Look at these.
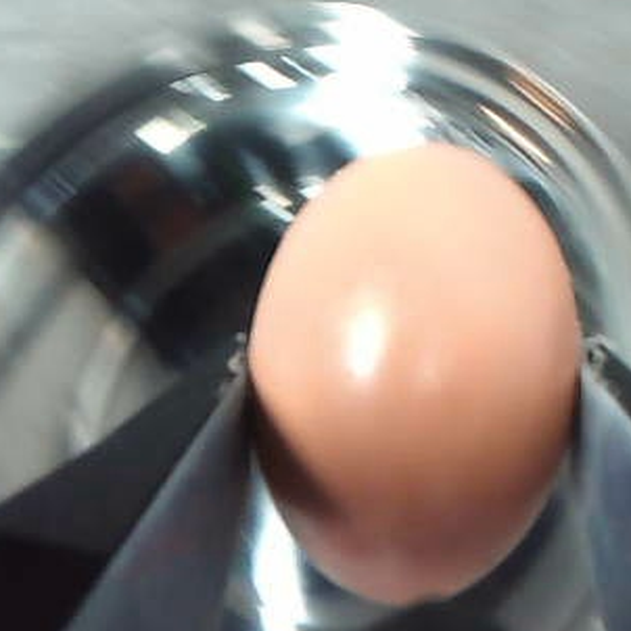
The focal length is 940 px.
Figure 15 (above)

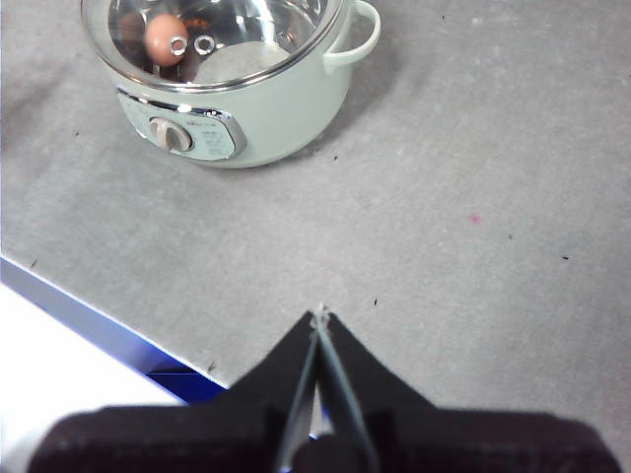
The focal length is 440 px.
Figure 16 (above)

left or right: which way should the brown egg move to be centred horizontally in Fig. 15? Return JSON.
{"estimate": "left"}
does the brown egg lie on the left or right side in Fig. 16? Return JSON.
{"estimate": "left"}
